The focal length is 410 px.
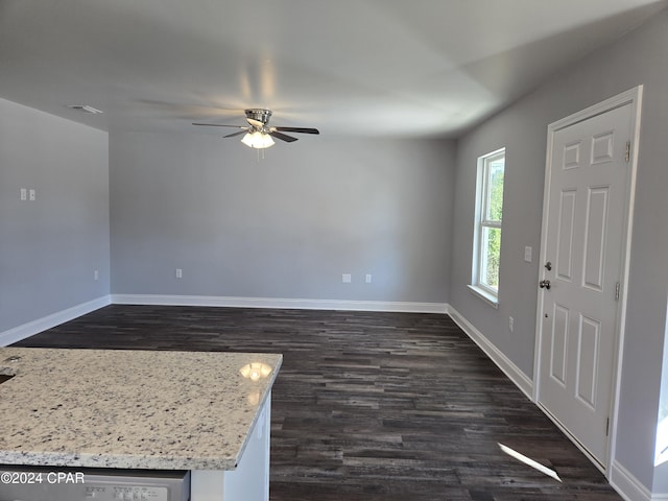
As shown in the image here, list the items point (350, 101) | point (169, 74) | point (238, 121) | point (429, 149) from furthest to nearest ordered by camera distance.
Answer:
point (429, 149) > point (238, 121) > point (350, 101) > point (169, 74)

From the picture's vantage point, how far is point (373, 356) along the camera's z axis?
4047 millimetres

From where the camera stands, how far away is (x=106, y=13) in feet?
6.98

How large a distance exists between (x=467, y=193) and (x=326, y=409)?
3318mm

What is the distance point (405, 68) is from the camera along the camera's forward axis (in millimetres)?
2828

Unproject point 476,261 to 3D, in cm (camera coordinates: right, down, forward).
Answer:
(167, 13, 484)

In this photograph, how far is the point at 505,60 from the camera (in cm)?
264

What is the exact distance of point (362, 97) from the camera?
3.57 m

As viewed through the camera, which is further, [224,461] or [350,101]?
[350,101]

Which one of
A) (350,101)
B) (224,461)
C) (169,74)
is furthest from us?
(350,101)

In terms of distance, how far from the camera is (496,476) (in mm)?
2225

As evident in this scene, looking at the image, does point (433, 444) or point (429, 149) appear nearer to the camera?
point (433, 444)

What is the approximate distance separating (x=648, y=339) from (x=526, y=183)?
1705 mm

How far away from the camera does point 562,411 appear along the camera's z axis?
8.95ft

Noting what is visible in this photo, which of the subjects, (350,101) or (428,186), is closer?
(350,101)

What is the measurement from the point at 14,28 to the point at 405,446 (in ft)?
10.8

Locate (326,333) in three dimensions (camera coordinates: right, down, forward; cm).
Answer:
(-9, 96, 477)

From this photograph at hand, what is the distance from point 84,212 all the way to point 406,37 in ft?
15.3

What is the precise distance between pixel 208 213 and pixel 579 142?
183 inches

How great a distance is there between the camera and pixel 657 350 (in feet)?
6.19

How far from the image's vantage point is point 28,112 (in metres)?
4.23

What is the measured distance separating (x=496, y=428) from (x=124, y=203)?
5.38m

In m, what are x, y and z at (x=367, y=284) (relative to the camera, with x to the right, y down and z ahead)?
(0.48, 0.48, 5.88)
